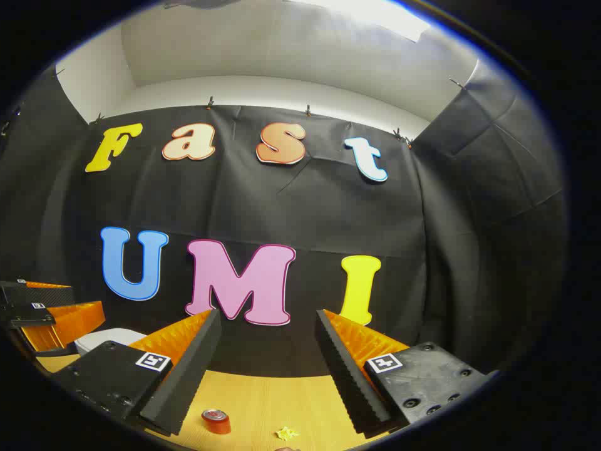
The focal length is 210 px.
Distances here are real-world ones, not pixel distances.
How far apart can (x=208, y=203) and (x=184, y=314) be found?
1.374 feet

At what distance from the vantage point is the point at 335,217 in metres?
0.682

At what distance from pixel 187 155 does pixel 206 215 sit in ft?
1.023

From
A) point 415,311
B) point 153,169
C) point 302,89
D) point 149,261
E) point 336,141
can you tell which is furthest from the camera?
point 302,89

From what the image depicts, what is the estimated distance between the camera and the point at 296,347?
546 mm

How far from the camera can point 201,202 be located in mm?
586

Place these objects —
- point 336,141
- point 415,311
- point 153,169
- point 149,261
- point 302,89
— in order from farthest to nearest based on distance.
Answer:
1. point 302,89
2. point 336,141
3. point 415,311
4. point 153,169
5. point 149,261

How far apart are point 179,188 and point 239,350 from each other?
2.161ft

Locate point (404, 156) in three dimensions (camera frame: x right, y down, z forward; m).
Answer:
(0.602, -0.435, 0.955)

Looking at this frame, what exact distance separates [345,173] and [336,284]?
0.479 metres

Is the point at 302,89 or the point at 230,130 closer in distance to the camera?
the point at 230,130

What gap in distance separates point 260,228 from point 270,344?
1.409 feet

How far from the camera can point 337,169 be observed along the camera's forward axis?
76.6 centimetres

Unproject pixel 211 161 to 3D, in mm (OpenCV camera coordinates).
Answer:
(-317, -271, 646)

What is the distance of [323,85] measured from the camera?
1.228m

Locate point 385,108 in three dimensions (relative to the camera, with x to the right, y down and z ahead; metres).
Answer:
(0.769, -1.094, 1.290)

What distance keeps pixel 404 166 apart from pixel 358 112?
53.9 cm

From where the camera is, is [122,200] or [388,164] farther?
[388,164]

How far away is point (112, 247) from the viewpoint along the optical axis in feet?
1.518

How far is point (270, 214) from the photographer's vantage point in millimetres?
624

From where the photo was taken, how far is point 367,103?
4.091 ft

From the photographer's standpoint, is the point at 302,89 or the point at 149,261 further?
the point at 302,89

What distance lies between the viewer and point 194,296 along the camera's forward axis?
0.497 m
